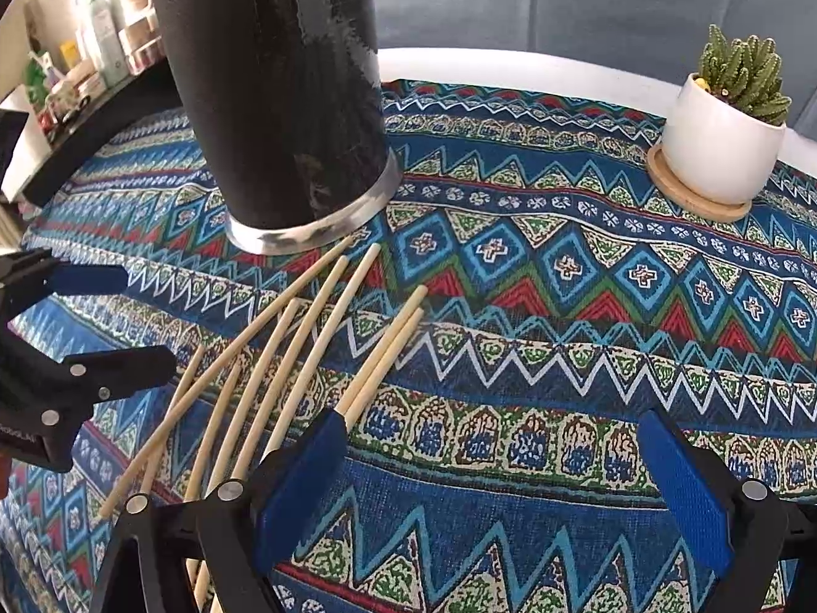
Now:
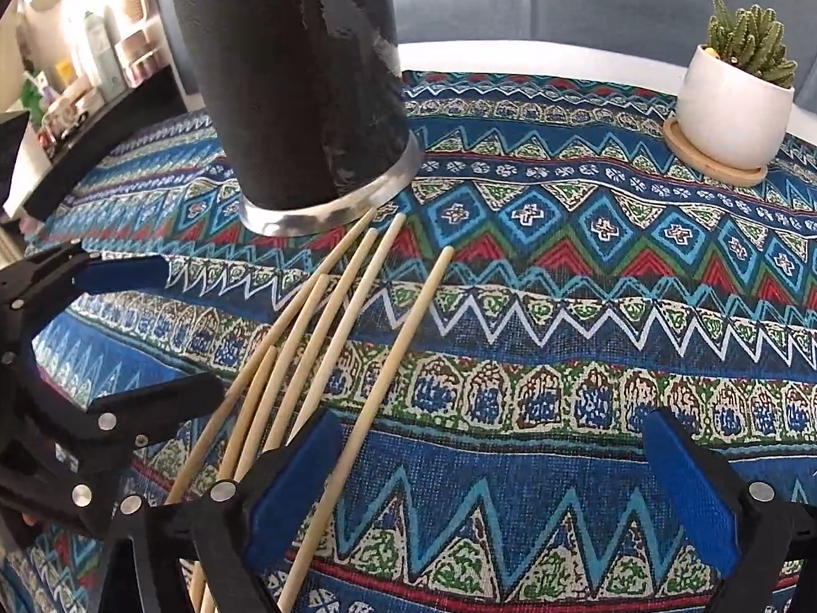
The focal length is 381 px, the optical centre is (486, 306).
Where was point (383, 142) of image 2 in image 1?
[359, 163]
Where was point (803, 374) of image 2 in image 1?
[752, 427]
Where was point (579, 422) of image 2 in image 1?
[511, 463]
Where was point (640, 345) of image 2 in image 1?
[583, 392]
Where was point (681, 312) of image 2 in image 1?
[631, 359]
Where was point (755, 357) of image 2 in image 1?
[702, 409]
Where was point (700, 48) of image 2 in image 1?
[690, 78]
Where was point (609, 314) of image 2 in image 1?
[557, 359]
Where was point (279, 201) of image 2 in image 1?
[256, 220]
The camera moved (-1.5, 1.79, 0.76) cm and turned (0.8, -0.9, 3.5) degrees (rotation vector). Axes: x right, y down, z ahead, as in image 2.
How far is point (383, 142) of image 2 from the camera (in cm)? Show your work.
In image 1: (359, 163)
Lens distortion: too large to triangulate
Depth by eye ~ 17.2 cm
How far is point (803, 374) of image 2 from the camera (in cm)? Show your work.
In image 1: (752, 427)
Lens distortion: too large to triangulate
Depth by eye ~ 12.0 cm
